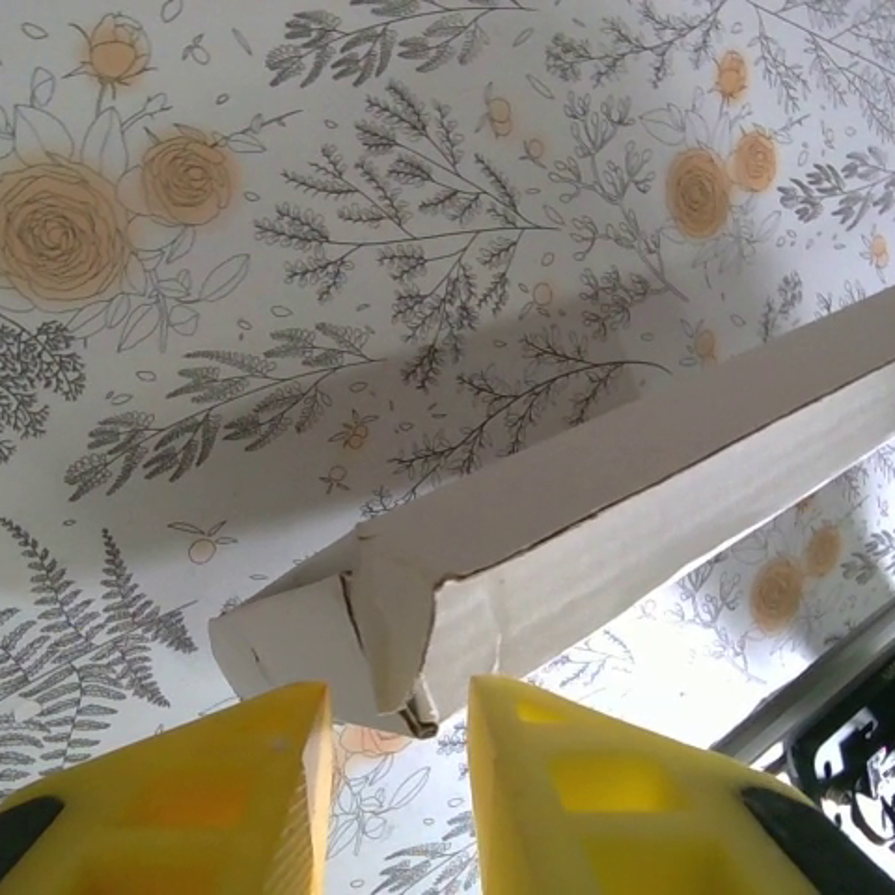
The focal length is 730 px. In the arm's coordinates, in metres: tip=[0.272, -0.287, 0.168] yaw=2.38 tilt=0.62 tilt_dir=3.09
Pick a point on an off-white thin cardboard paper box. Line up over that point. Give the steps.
Off-white thin cardboard paper box: pixel (496, 569)
Going straight down, the gripper lands at: (171, 534)
Error right in the image ≈ 0.029 m
Error up in the image ≈ 0.012 m (as if seen from straight overhead; perspective puts the point's pixel below the landing spot)
Image right, in the arm's axes = (cos(yaw), sin(yaw)) = (cos(2.38), sin(2.38)) = (-0.724, 0.690)
Image up, in the arm's axes = (-sin(yaw), cos(yaw)) = (-0.690, -0.724)
Move = error right × image right + error up × image up = 0.029 × (-0.724, 0.690) + 0.012 × (-0.690, -0.724) = (-0.029, 0.011) m
Goal = tip + move = (0.272, -0.287) + (-0.029, 0.011) = (0.243, -0.276) m
Length of the move = √((-0.029)² + 0.011²) = 0.031 m
Lined up before moving (within 0.02 m)? 0.031 ≥ 0.02, so no
